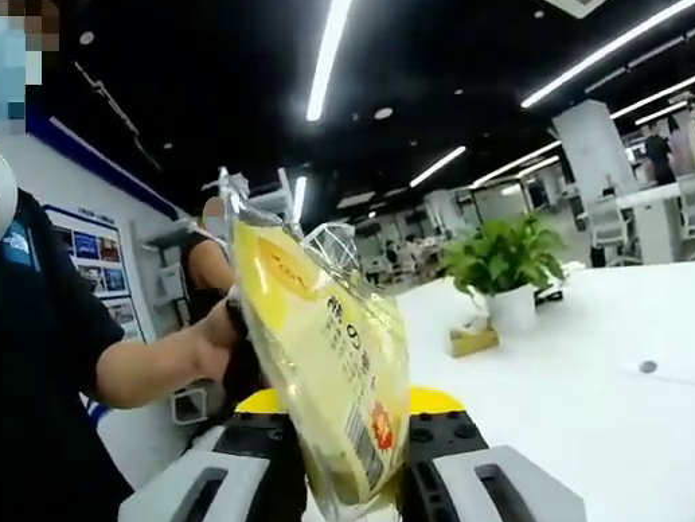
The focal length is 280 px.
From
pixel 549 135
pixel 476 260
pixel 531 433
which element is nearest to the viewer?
pixel 531 433

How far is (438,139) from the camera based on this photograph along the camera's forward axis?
4.160 metres

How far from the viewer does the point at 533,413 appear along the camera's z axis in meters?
0.344

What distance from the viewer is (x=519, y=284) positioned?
0.637 m

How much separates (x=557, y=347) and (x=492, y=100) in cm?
413.0

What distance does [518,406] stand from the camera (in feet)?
1.250

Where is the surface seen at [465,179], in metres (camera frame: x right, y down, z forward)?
(2.224, -1.533, 4.877)

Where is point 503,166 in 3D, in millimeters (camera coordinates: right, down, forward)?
(2935, -1790, 4572)

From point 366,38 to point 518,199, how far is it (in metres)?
3.986

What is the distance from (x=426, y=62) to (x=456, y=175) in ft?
9.195

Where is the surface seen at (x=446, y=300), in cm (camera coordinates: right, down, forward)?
(47.5, 18.9, 129.3)

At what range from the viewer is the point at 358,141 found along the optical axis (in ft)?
12.275

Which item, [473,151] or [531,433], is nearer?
[531,433]

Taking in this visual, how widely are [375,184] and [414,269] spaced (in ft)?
5.796

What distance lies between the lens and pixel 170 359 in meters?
0.232

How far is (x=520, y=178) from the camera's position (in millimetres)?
4438

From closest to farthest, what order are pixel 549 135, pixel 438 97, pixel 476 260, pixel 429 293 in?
pixel 476 260, pixel 429 293, pixel 438 97, pixel 549 135

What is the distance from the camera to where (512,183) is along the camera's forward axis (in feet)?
14.803

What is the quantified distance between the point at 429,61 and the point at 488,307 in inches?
114.89

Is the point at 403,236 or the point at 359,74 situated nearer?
the point at 359,74

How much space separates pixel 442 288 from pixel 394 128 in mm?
2886

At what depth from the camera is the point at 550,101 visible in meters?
3.376

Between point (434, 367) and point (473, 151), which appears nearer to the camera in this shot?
point (434, 367)
